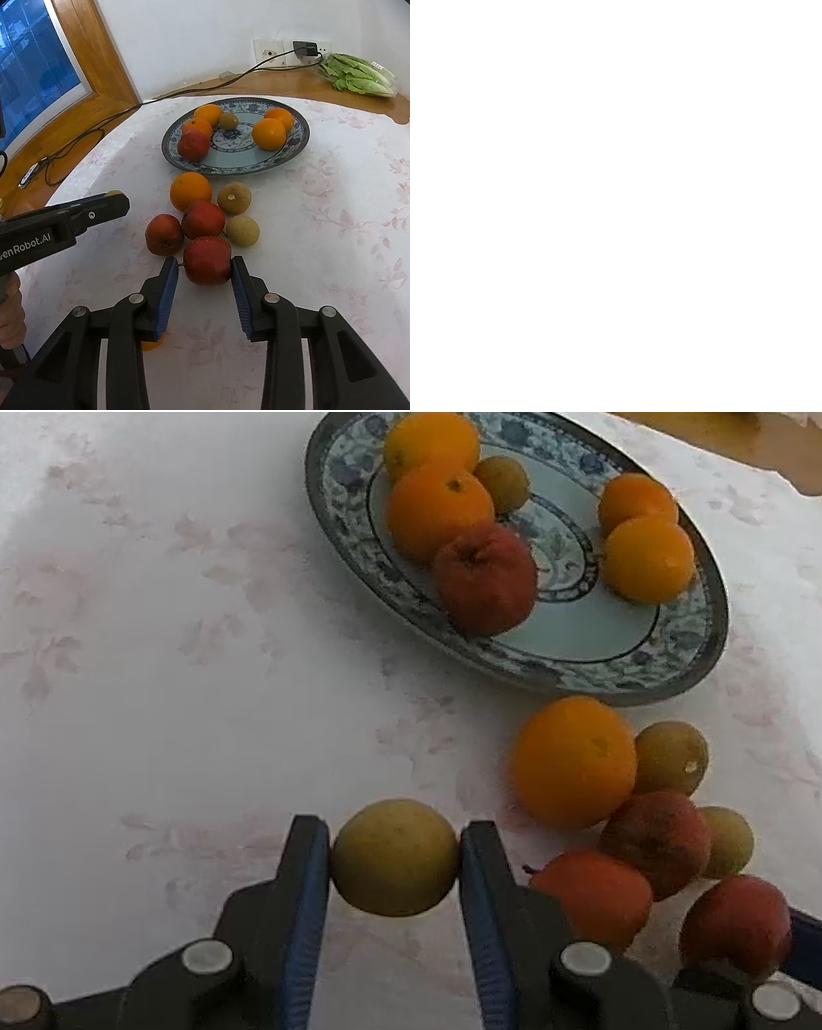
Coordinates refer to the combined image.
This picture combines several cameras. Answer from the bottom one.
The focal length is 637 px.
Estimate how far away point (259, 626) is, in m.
0.187
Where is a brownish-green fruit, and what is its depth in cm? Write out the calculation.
Location: (395, 858)
Edges: (394, 799), (394, 918)
Size in pixels = 918 − 799 = 119 px
Actual size ≈ 2.3 cm
Distance from the camera = focal length × actual size / size in pixels = 637 × 2.3 / 119 = 12.3 cm
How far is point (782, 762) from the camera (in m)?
0.217
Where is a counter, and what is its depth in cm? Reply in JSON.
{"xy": [0, 692], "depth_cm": 15.0}
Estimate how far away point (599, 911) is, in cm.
13.1
